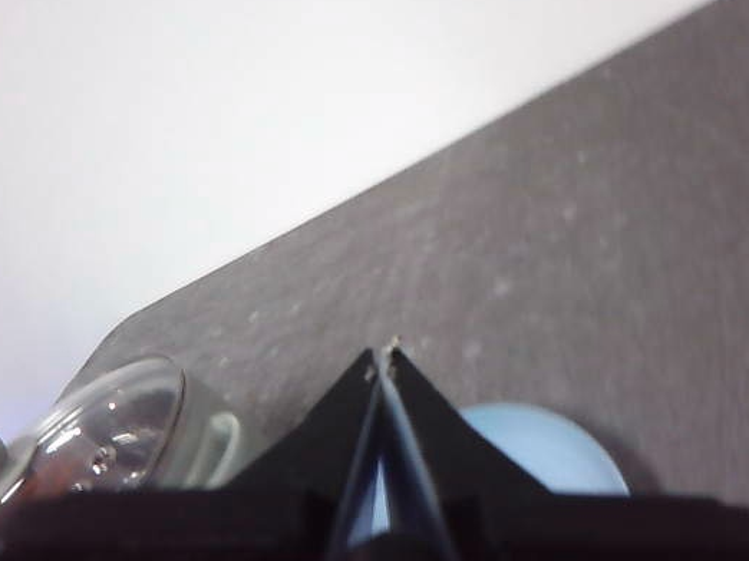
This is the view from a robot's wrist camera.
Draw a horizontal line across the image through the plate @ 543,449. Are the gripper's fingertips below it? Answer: no
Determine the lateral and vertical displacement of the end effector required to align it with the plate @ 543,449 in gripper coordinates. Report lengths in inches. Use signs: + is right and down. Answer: (3.5, 6.5)
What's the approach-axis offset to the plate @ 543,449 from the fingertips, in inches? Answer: 7.0
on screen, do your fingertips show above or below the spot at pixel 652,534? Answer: above
